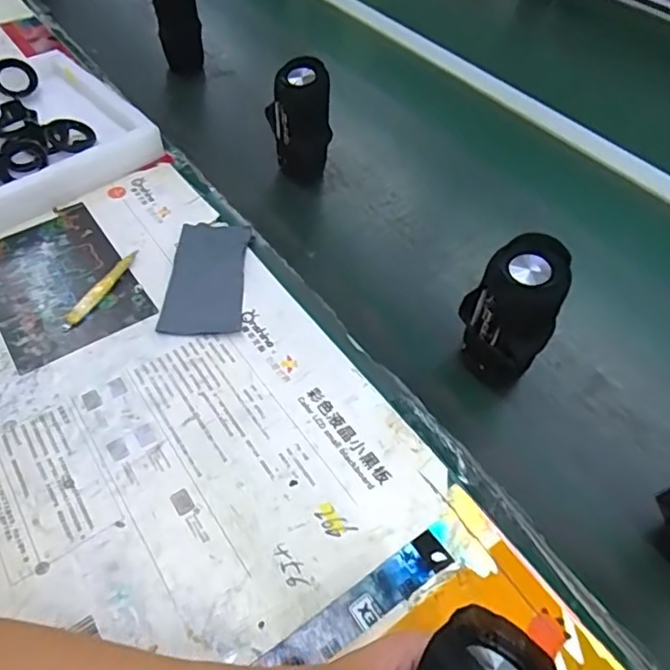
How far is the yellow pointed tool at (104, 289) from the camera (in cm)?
61.7
